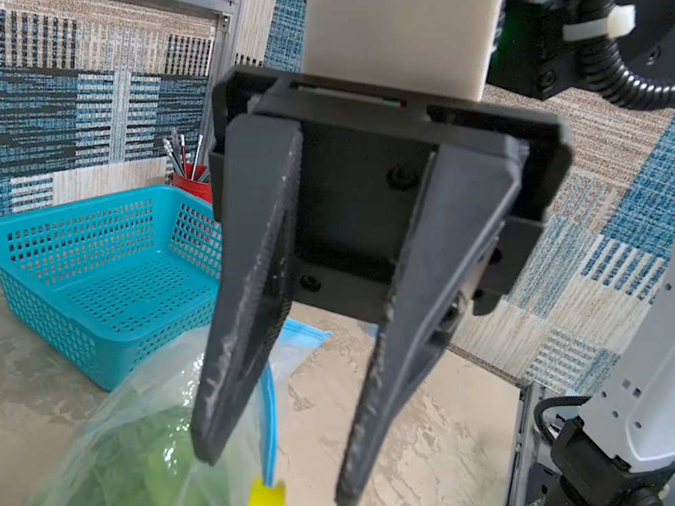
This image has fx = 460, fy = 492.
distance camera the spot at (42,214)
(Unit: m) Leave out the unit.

0.538

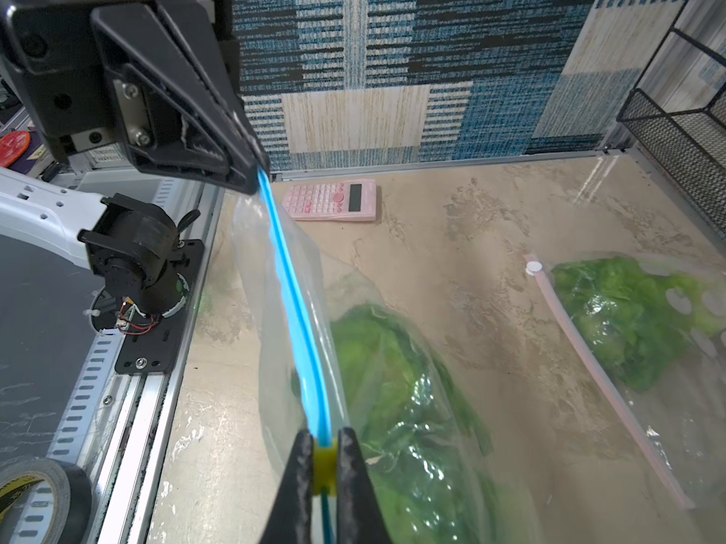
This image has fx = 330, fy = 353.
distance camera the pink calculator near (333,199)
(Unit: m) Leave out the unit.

0.532

